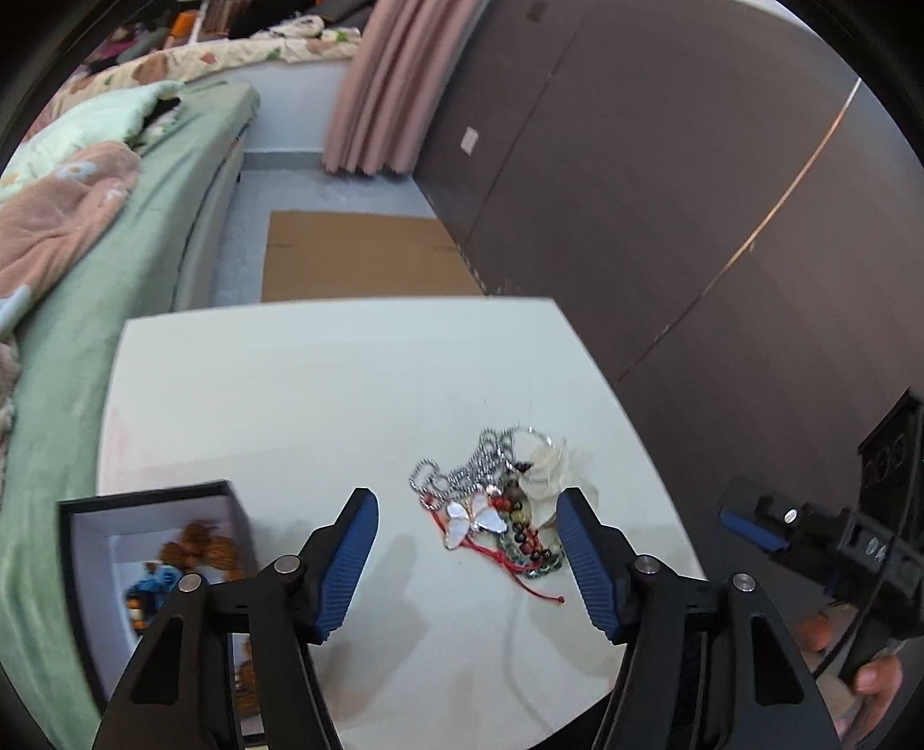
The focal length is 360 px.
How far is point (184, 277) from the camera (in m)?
0.42
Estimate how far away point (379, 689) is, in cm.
14.0
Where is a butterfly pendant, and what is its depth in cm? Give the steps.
Position in the image: (473, 517)
Edges: (445, 527), (497, 510)
Apparent span = √((497 − 445)² + (527 − 510)²) = 55 px
Actual span ≈ 3.5 cm
Distance from the camera = focal length × actual span / apparent span = 360 × 3.5 / 55 = 22.9 cm
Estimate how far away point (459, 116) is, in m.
1.08
